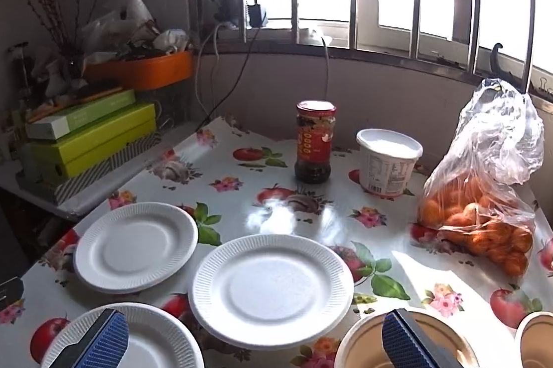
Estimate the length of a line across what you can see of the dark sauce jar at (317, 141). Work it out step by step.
Real size ~ 5.9 cm
Edges: (297, 141), (332, 142)
Apparent size = sqrt((332 - 297)**2 + (142 - 141)**2) = 35 px
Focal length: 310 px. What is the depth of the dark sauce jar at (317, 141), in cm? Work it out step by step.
Distance = focal length * real size / apparent size = 310 * 5.9 / 35 = 52.3 cm
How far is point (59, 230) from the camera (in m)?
0.883
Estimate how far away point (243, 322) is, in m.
0.295
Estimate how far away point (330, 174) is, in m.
0.560
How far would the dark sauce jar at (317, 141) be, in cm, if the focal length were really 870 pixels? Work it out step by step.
Distance = focal length * real size / apparent size = 870 * 5.9 / 35 = 146.7 cm
